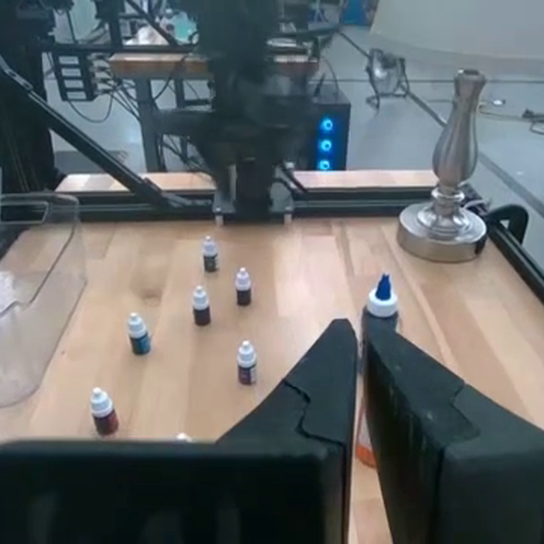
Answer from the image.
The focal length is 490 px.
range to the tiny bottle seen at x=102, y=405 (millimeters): 423
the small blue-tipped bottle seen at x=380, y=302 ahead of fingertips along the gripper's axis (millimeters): 324
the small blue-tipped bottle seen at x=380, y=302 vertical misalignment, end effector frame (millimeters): down by 135
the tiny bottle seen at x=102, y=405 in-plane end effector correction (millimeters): left by 189 / down by 203
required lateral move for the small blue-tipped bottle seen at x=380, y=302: right
